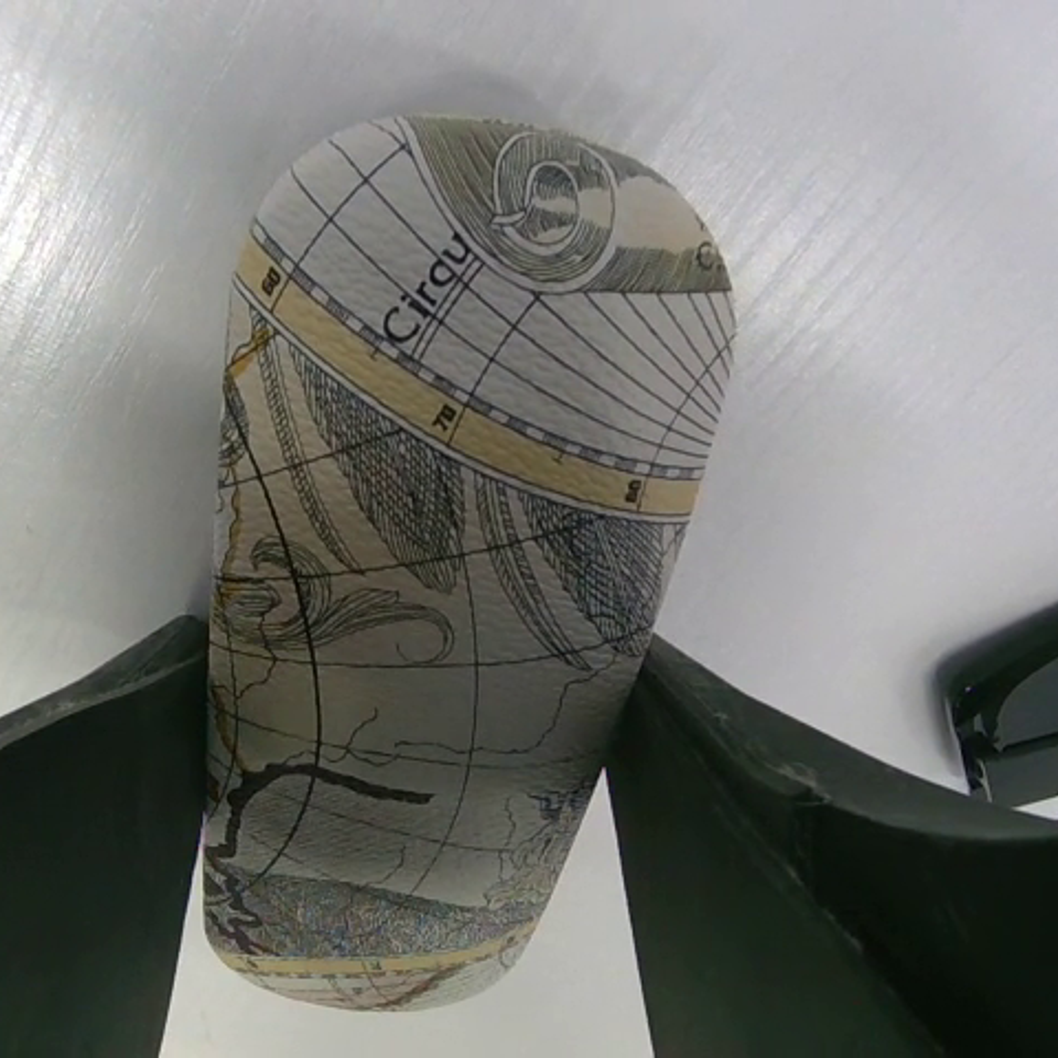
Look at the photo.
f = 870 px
- What would you say the width of the map-printed case near (x=463, y=444) is, in cm?
- About 5.8cm
- For my depth test, please say which of the sunglasses near (x=1050, y=702) and the map-printed case near (x=463, y=444) is the farther object.
- The sunglasses
